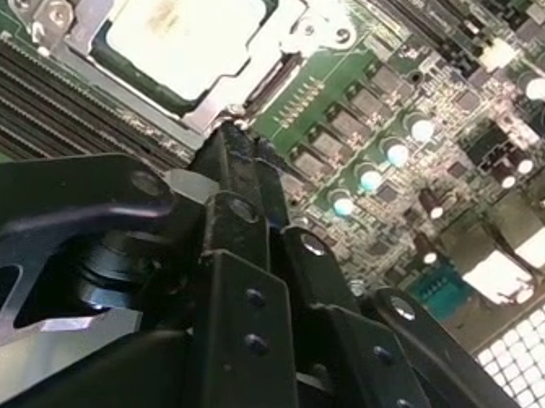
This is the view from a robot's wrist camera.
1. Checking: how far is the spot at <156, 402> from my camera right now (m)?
0.074 m
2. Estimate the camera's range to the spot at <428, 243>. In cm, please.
27.1 cm
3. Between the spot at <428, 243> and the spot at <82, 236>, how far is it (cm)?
19.4 cm
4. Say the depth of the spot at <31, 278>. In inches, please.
3.6 in
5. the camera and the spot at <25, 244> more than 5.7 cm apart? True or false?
True
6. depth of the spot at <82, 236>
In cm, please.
10.1 cm
